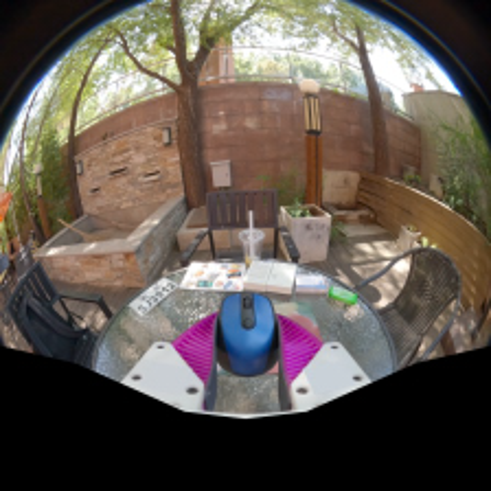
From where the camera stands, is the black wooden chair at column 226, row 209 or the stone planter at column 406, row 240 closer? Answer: The black wooden chair
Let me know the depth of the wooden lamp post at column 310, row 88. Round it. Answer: 62 inches
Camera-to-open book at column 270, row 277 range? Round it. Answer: 23 inches
